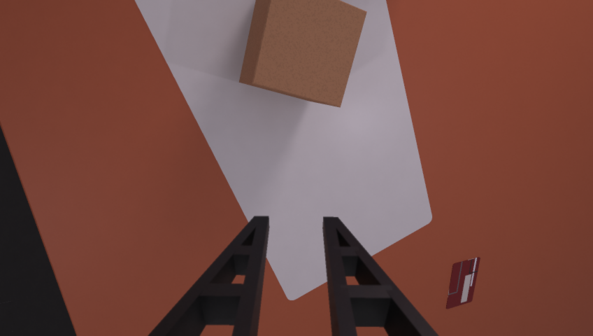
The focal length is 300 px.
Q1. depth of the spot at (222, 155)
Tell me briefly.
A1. Estimated at 298 millimetres.

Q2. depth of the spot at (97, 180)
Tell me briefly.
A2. Estimated at 270 millimetres.

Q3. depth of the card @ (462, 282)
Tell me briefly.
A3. Estimated at 472 millimetres.

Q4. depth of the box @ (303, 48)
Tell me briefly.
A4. Estimated at 221 millimetres.

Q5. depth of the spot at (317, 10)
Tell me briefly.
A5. Estimated at 217 millimetres.

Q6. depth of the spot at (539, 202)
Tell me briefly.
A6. Estimated at 478 millimetres.

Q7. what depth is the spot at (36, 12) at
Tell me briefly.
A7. Looks like 225 millimetres.

